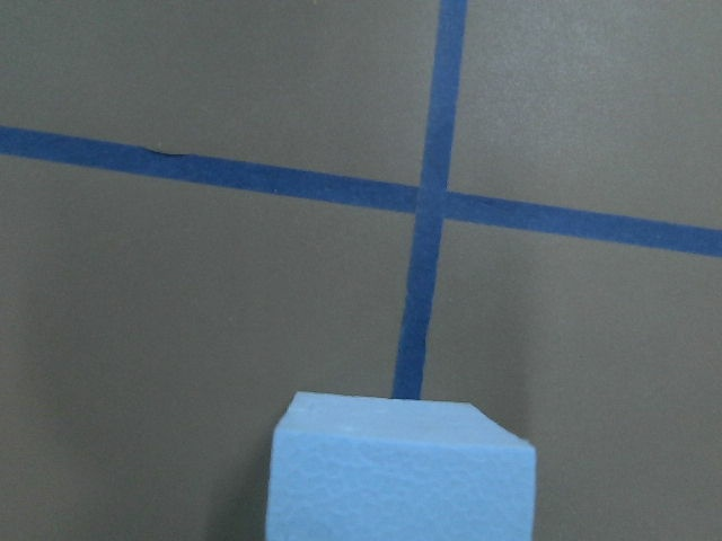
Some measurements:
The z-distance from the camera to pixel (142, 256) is 181 mm.
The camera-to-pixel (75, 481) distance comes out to 174 mm.
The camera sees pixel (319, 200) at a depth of 185 mm.
